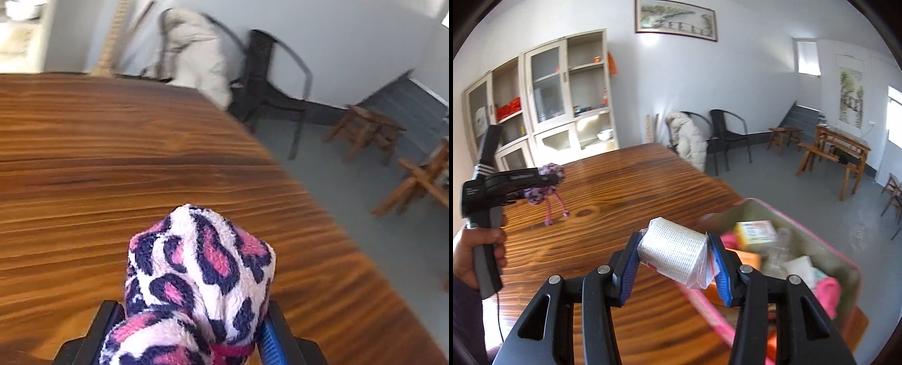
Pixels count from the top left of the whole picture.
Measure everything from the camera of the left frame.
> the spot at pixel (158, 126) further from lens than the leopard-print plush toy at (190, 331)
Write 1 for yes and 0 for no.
1
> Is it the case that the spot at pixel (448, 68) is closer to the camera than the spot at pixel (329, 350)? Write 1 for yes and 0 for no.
0
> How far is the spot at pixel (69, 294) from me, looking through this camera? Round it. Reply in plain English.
0.23 meters, roughly.
